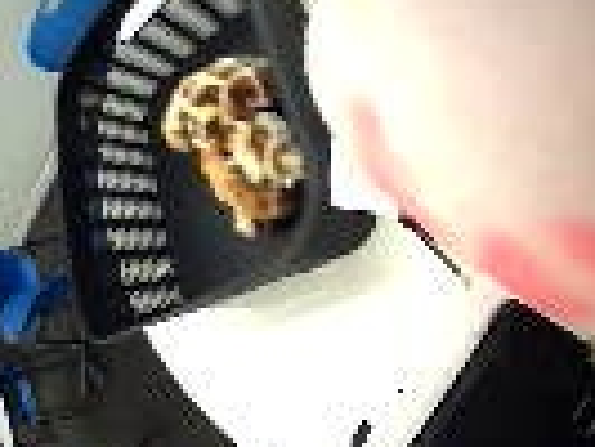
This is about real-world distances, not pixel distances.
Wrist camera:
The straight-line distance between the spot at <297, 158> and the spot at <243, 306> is 6.9 inches.
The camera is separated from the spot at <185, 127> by 12.1 inches.
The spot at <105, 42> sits 14.9 inches from the camera.
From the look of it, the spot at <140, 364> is 71.2 inches from the camera.
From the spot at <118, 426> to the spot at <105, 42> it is 99.0 inches.
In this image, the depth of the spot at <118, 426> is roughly 77.3 inches.
